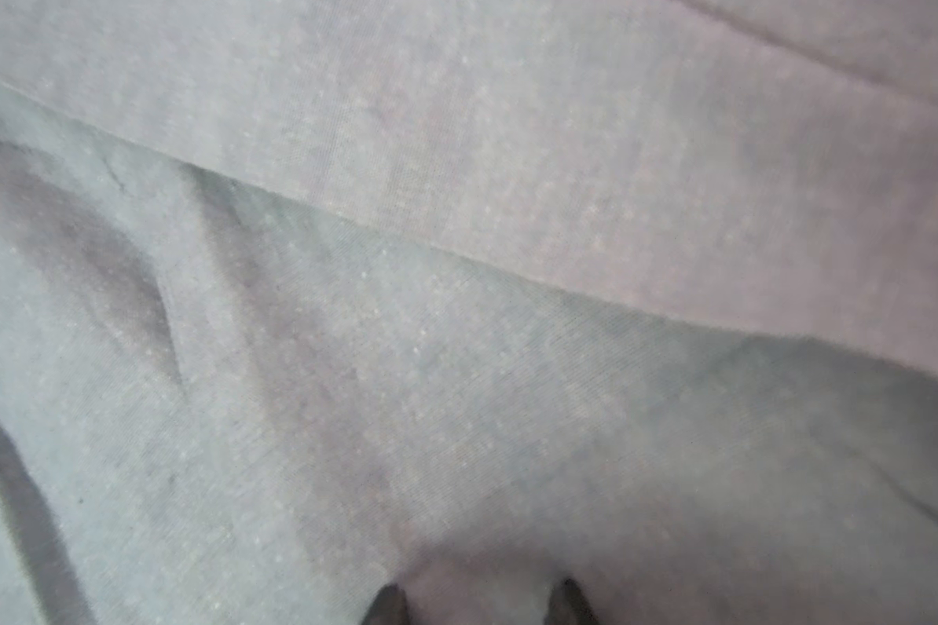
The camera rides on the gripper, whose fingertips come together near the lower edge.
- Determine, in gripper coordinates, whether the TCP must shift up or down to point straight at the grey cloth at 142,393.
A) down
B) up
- B
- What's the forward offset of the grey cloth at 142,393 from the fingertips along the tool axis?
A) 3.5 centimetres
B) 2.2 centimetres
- A
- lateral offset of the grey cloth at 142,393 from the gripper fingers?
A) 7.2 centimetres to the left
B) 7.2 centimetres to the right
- A
